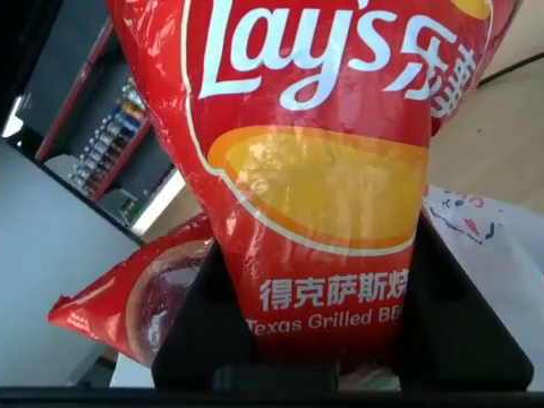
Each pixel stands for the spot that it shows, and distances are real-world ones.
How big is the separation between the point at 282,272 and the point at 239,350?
0.017 m

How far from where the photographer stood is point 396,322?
7.8cm

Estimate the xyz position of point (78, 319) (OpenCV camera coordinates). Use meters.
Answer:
(-0.053, 0.032, 0.107)

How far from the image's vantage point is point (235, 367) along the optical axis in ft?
0.217

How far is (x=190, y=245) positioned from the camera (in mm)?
108

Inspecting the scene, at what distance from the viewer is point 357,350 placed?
0.260 ft

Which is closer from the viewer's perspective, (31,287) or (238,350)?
(238,350)

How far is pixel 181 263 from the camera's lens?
0.103 metres

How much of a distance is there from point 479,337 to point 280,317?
38 millimetres

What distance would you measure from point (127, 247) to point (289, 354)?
0.538m

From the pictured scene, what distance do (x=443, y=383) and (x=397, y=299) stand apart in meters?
0.018

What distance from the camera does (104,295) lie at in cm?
10.4

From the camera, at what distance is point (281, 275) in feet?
0.231

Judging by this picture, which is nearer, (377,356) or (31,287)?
(377,356)

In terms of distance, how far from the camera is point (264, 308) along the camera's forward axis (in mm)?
73

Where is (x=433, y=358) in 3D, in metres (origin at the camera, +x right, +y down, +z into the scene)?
(0.029, 0.028, 0.066)

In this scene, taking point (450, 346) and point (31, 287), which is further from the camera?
point (31, 287)
